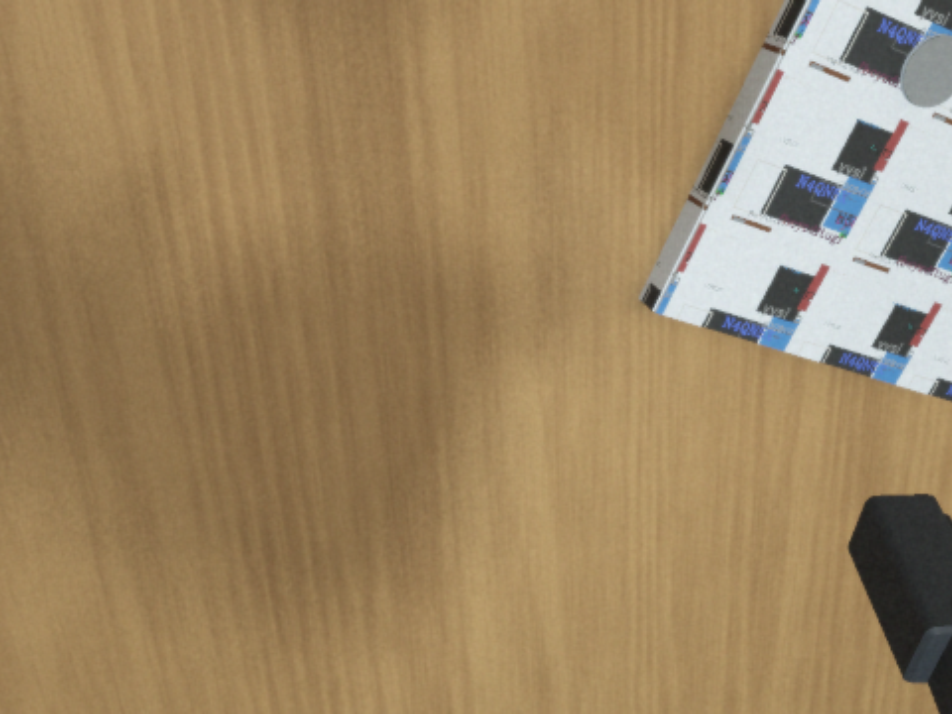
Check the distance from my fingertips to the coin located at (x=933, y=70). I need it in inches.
It's 13.6 in.
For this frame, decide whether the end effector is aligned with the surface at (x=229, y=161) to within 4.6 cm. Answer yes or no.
No
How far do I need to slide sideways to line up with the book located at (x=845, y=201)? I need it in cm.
17.4 cm right, approximately.
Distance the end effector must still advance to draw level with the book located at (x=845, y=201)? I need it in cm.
25.8 cm in the pointing direction.
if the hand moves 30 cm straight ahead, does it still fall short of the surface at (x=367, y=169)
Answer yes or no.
No
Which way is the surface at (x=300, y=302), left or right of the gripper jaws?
Left, no doubt.
